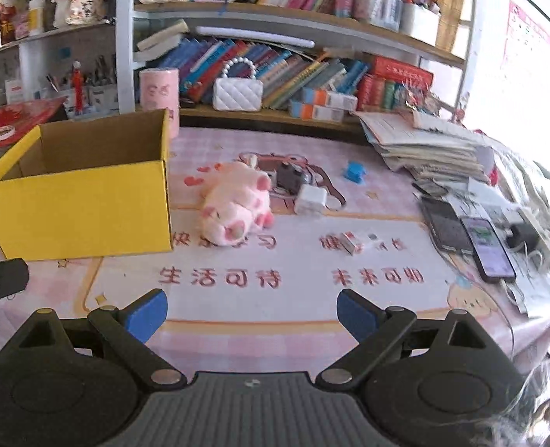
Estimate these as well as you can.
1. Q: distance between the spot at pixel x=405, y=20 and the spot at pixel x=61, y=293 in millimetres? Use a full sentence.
Taking depth into account, the spot at pixel x=405, y=20 and the spot at pixel x=61, y=293 are 901 mm apart.
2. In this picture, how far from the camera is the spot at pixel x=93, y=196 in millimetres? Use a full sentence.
Relative to the camera, the spot at pixel x=93, y=196 sits at a depth of 257 mm.
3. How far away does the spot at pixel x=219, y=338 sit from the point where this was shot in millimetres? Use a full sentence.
The image puts the spot at pixel x=219, y=338 at a depth of 255 mm.
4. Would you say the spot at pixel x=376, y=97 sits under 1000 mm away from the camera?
yes
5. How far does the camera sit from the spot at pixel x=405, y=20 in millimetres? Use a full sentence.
The distance from the camera to the spot at pixel x=405, y=20 is 564 mm.
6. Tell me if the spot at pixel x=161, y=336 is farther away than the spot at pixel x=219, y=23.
no
